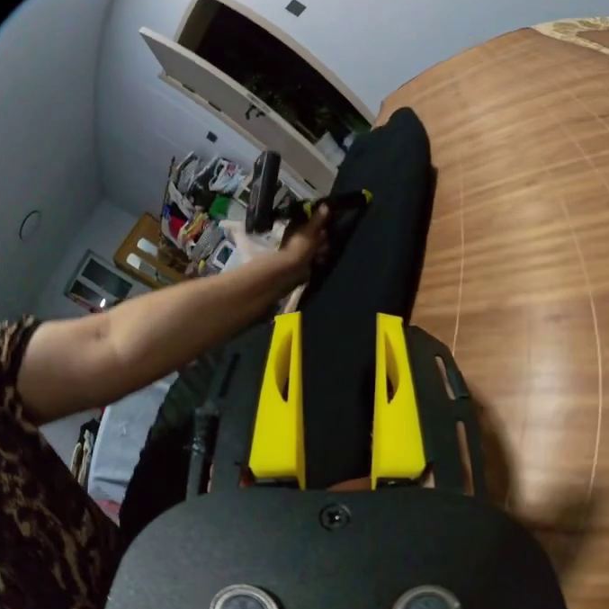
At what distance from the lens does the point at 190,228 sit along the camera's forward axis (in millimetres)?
2663

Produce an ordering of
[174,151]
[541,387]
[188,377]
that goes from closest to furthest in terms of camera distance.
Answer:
[541,387], [188,377], [174,151]

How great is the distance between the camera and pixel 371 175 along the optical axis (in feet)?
1.65

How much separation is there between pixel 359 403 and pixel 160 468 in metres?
0.40

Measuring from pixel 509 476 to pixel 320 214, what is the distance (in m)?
0.42

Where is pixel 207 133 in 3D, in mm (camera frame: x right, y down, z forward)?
(-1175, -1968, 2484)

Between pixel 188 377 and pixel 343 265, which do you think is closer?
pixel 343 265

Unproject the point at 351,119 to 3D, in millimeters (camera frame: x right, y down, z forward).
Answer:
(580, -2703, 3092)

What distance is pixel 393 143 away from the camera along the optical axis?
0.52 meters

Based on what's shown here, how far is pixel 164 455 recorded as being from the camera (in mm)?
383

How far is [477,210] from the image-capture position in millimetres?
280

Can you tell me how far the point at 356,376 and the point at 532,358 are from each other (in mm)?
181

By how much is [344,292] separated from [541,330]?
25.7 cm

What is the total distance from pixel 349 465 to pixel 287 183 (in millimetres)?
2980

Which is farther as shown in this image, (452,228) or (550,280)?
(452,228)

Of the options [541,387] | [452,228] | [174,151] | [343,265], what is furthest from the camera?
[174,151]

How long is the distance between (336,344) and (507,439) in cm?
22.5

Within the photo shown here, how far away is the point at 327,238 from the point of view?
17.39 inches

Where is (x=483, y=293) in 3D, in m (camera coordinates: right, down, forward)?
(0.186, -0.015, 0.222)

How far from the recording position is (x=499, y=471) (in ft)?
0.42

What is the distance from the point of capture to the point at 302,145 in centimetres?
173.8

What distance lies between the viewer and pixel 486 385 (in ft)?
0.58
